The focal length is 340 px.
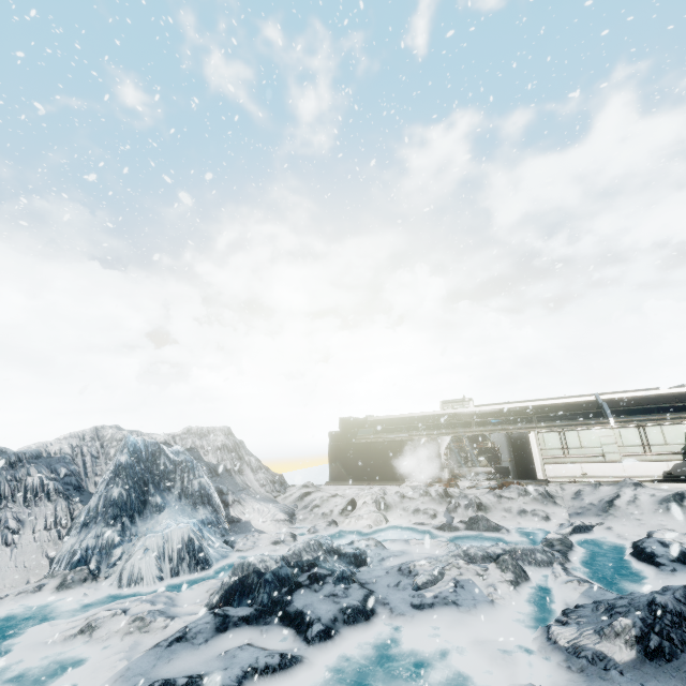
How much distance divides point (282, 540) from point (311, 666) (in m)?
8.46

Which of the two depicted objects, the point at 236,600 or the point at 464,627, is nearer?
the point at 464,627

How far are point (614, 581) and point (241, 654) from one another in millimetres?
10373

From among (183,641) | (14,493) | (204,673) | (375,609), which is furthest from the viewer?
(14,493)

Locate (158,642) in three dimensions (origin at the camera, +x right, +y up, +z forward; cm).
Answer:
(-433, -702, 804)

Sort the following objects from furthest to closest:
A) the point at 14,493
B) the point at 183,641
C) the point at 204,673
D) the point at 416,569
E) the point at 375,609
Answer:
1. the point at 14,493
2. the point at 416,569
3. the point at 375,609
4. the point at 183,641
5. the point at 204,673

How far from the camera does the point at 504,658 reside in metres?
6.79

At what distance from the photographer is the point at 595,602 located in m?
8.22

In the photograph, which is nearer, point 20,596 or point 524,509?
point 20,596

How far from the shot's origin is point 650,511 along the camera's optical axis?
1400 cm

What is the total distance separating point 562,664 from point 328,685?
4.46 m

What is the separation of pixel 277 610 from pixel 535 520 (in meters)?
12.1

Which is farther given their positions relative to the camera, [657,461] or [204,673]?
[657,461]

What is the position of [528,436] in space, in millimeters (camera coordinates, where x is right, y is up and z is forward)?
(11081, -5588, 20438)

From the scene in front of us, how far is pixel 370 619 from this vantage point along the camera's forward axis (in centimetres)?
841

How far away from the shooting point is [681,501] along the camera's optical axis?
13.9 metres

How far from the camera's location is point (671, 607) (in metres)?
6.20

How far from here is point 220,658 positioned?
23.9ft

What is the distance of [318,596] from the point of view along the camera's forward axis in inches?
361

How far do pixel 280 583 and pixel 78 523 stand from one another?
11.2 metres

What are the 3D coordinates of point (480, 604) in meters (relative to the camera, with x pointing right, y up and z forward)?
(3.51, -6.65, 8.73)

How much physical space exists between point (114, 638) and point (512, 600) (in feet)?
33.1

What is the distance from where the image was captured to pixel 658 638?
5996mm
